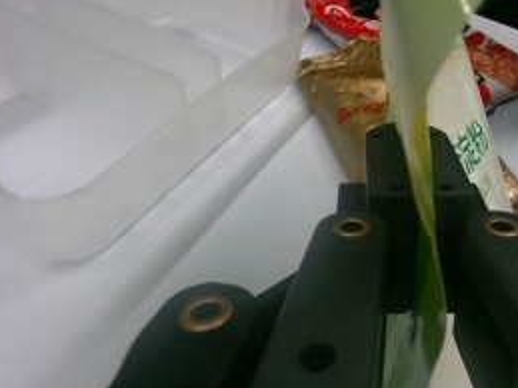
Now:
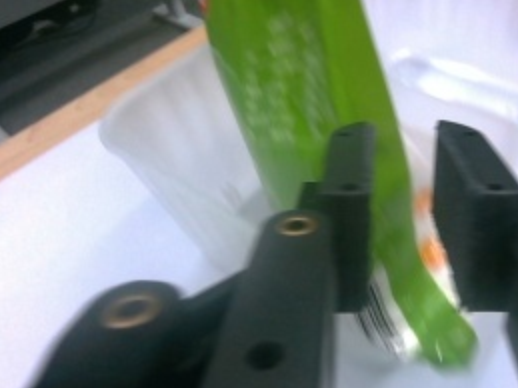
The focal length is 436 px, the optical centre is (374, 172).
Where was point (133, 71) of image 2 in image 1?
out of view
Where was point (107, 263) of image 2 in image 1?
out of view
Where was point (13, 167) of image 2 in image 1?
out of view
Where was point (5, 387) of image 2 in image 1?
out of view
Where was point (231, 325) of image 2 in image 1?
on the gripper
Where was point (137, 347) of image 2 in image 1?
on the gripper
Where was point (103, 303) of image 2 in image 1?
on the gripper
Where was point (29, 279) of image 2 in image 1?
out of view
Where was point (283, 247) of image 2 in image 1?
on the gripper
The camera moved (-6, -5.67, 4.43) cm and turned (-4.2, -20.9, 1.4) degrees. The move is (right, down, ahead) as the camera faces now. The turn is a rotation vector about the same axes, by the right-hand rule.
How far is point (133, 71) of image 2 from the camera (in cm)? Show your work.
Match in image 1: out of view, so can't triangulate
Estimated depth ≈ 38.5 cm
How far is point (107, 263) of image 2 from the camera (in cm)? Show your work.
Match in image 1: out of view, so can't triangulate
Estimated depth ≈ 23.2 cm
